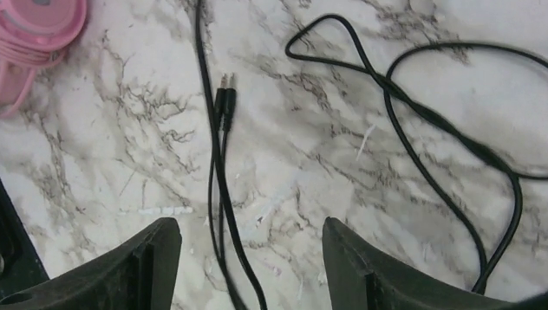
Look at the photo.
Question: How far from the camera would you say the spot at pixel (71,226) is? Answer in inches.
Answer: 14.3 in

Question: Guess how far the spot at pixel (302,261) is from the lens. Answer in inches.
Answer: 10.1 in

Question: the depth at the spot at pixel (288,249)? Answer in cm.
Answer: 26.2 cm

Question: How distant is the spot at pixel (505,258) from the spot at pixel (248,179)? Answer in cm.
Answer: 17.1 cm

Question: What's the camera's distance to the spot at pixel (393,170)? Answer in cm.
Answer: 24.2 cm

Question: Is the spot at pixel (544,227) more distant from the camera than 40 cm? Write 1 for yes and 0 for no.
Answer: 0

